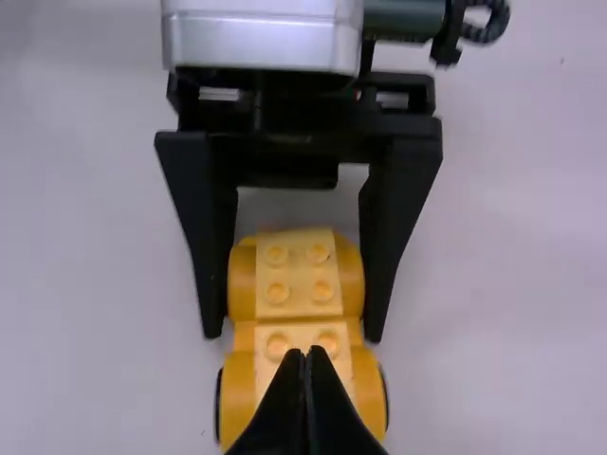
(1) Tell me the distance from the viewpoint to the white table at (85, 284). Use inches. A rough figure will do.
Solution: roughly 7 in
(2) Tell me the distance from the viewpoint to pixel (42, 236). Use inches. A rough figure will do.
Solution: roughly 7 in
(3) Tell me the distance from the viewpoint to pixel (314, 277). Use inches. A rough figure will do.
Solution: roughly 6 in
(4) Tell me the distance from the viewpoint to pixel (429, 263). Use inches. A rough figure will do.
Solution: roughly 8 in
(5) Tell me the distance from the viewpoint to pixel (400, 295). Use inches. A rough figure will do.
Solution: roughly 7 in
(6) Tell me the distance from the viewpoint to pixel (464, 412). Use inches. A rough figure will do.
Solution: roughly 6 in
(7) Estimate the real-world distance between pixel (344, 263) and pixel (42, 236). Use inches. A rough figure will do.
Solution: roughly 6 in
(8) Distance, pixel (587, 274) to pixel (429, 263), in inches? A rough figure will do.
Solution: roughly 3 in
